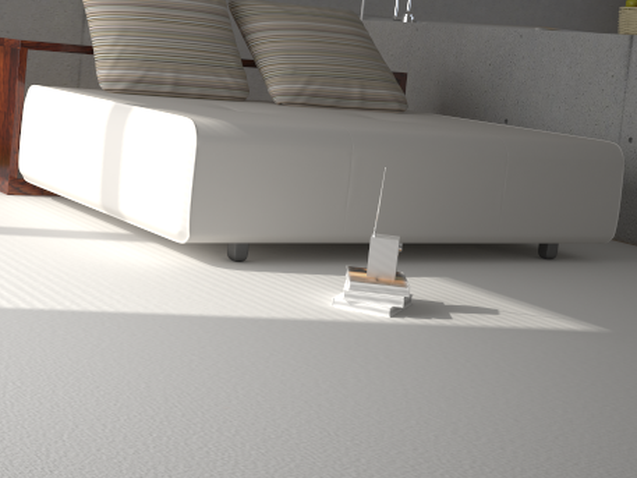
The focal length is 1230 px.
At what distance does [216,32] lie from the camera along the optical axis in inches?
227

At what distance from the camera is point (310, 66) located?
19.5 feet

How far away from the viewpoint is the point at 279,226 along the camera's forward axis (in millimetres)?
4501

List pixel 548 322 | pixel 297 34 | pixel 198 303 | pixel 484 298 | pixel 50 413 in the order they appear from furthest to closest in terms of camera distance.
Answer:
pixel 297 34 → pixel 484 298 → pixel 548 322 → pixel 198 303 → pixel 50 413

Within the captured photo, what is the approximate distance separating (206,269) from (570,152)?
1792 millimetres

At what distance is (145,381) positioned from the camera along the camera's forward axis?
2877 millimetres

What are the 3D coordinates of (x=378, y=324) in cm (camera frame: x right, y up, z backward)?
(18, -25, -379)

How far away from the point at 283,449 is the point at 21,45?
11.3ft

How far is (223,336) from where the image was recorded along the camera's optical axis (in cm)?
339

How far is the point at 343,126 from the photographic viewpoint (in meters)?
4.74

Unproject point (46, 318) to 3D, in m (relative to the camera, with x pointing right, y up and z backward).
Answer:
(-0.74, -0.22, -3.35)

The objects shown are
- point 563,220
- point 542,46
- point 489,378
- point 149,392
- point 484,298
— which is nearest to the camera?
point 149,392

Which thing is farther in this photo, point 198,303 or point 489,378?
point 198,303

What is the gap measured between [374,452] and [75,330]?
102 centimetres

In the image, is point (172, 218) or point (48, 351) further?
point (172, 218)

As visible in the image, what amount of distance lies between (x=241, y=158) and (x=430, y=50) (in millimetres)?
3318

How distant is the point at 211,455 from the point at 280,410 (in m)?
0.38

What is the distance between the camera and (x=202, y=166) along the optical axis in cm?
427

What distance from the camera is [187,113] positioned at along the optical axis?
14.9 feet

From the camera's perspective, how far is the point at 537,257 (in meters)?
5.48

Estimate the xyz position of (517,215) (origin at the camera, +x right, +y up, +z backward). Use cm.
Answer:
(80, 10, -516)

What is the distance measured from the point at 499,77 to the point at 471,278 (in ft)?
8.06

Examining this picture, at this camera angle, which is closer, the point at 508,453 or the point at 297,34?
the point at 508,453
